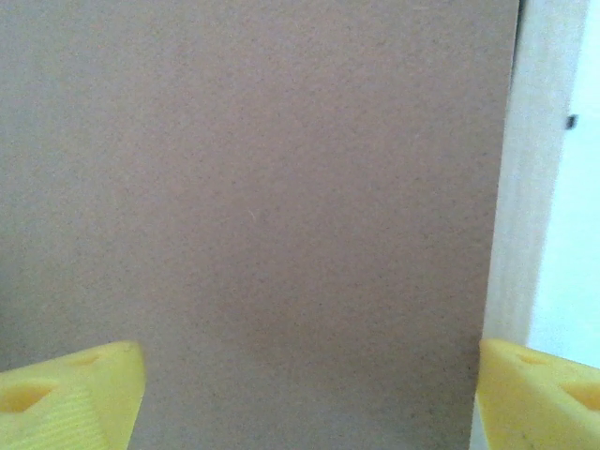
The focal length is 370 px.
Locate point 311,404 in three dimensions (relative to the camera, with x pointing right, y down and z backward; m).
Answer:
(0.003, 0.060, -0.120)

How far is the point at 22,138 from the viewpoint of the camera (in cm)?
15.7

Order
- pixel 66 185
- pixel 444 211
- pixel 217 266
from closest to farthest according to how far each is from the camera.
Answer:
1. pixel 444 211
2. pixel 217 266
3. pixel 66 185

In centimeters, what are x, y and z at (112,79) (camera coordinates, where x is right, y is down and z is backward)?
(-7.4, -5.5, -14.1)

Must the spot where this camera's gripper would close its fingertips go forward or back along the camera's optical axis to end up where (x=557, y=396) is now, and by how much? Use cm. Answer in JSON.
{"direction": "back", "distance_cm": 2.8}

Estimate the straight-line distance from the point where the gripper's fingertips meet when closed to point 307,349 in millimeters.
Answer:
27

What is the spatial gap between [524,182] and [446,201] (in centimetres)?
2.8

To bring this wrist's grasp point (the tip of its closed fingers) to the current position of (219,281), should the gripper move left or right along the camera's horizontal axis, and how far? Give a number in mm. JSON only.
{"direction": "left", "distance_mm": 30}

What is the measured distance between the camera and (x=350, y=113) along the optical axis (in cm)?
11.4

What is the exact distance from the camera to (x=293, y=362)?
121 mm

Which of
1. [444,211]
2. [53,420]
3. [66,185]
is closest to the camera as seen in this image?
[53,420]

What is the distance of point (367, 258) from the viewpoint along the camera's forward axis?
113 mm

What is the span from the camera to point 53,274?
0.155 m

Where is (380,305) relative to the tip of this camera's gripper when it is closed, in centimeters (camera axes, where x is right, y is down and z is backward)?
(2.3, -1.0, -1.8)

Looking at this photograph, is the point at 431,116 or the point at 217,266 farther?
the point at 217,266

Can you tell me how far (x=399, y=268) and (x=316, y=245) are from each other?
0.027m

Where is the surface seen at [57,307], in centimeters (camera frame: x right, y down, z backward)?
(-10.5, 3.7, -15.5)

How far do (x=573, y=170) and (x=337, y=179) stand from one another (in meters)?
0.080

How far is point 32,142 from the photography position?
156 mm

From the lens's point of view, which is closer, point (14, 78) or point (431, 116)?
point (431, 116)

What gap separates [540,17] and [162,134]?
13.1 cm

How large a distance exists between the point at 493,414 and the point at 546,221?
0.061 meters

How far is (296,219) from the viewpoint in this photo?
120 mm

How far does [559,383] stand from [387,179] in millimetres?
65

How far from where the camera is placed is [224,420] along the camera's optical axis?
5.15 inches

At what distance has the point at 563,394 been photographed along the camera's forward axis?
66 mm
